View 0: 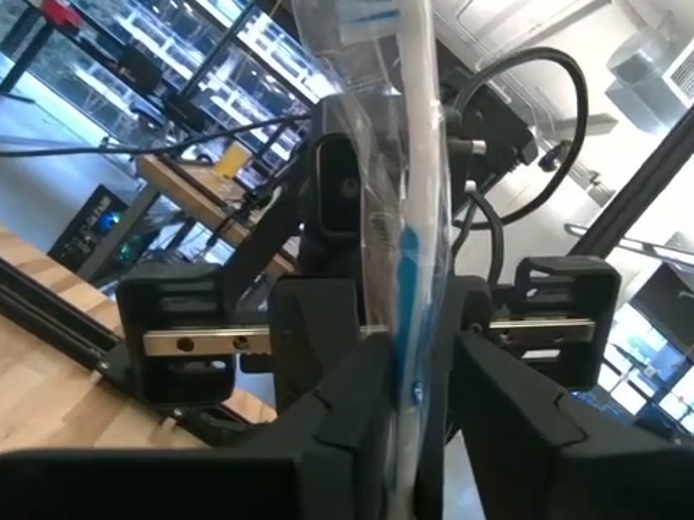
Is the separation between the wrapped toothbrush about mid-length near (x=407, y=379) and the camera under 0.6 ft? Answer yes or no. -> Yes
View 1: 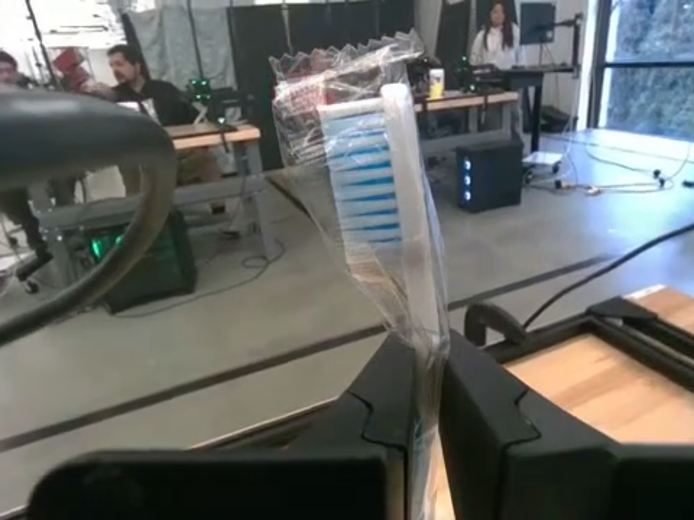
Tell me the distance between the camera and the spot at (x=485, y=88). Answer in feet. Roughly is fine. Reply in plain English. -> Approximately 12 ft.
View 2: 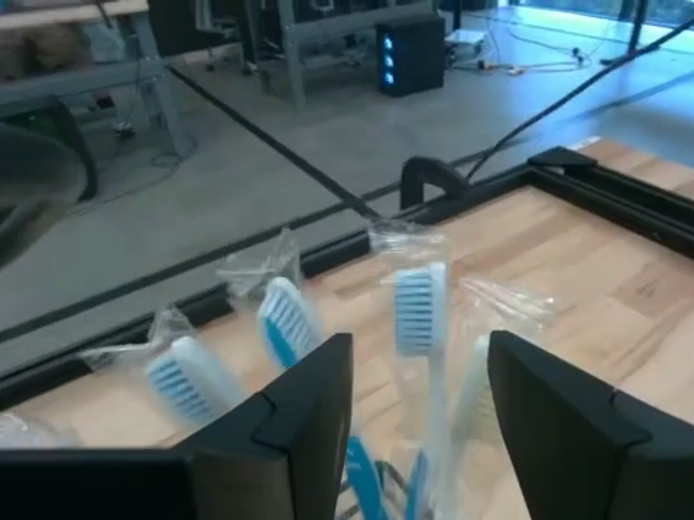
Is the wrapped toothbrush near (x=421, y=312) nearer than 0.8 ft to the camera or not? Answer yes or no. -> Yes
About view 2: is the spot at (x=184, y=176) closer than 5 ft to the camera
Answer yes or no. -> No
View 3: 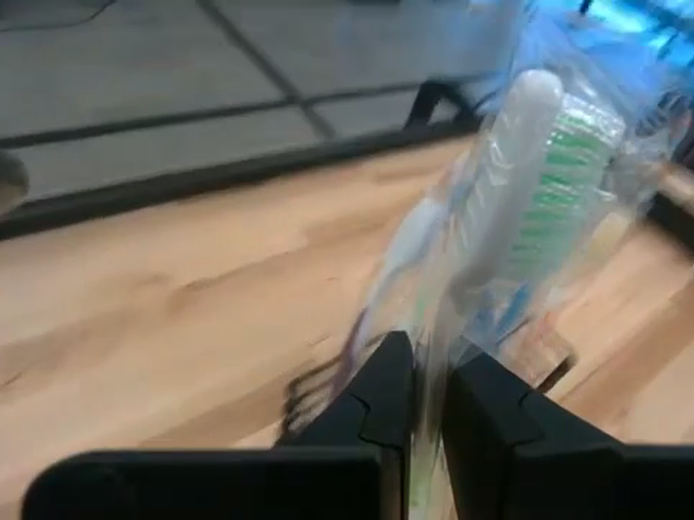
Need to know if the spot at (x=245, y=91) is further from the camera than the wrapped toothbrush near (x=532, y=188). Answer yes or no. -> Yes
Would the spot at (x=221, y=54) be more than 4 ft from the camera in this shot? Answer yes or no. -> Yes
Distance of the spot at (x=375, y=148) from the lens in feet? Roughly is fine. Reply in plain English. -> It's about 2 ft away.
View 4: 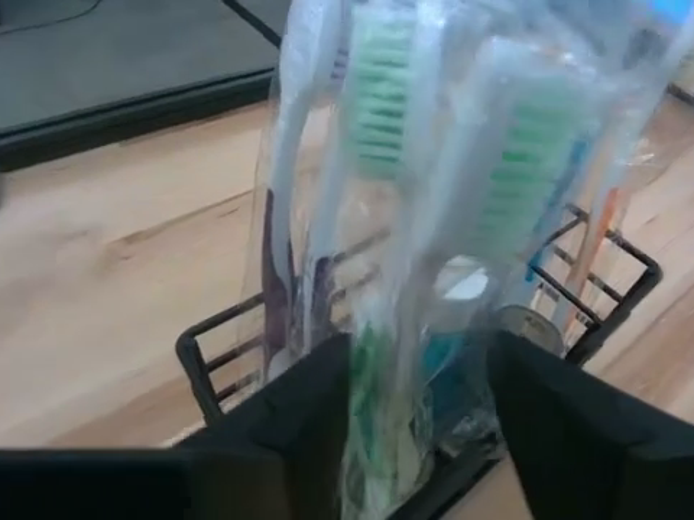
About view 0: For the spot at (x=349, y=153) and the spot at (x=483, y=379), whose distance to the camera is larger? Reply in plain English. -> The spot at (x=349, y=153).
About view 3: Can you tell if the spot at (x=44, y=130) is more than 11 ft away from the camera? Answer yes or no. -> No
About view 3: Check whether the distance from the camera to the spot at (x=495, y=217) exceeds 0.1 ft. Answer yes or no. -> Yes
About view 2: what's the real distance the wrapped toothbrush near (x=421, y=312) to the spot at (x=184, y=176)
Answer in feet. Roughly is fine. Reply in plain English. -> ~9 ft
